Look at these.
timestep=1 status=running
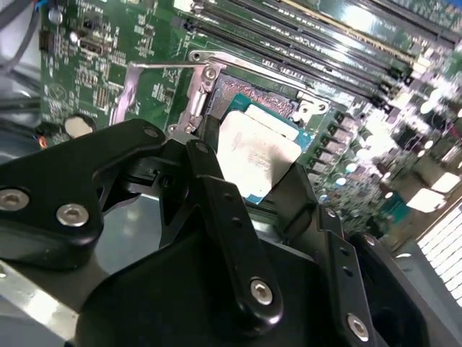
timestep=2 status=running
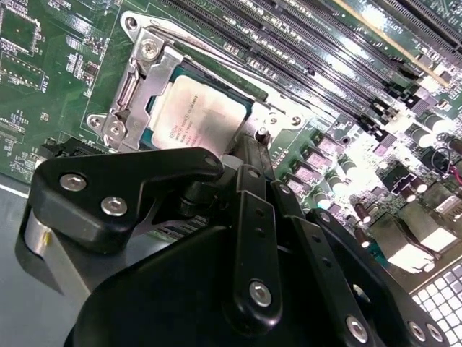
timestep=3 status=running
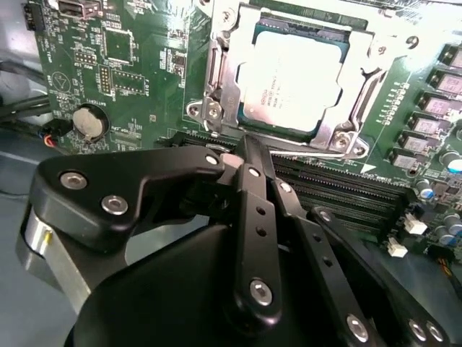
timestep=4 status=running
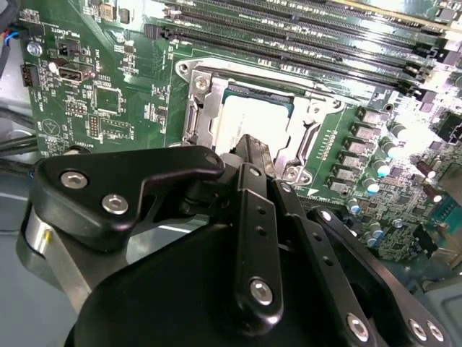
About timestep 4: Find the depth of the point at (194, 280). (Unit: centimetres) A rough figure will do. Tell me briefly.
The depth is 7 centimeters.

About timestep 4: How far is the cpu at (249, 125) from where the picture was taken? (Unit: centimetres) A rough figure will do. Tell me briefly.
Looks like 18 centimeters.

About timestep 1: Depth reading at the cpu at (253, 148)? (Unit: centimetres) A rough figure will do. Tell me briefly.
Somewhere near 15 centimeters.

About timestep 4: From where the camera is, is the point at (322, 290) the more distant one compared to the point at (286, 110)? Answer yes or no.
No

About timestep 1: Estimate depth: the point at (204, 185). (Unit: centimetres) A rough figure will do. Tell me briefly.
9 centimeters or so.

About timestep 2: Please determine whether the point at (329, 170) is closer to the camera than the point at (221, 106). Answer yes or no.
No

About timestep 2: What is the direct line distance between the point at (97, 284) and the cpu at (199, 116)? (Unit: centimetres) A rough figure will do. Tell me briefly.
Close to 10 centimeters.

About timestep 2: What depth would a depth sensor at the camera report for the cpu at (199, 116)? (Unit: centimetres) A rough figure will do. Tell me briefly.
Estimated at 15 centimeters.

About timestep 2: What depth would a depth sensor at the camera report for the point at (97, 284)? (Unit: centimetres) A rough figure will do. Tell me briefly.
Maybe 7 centimeters.

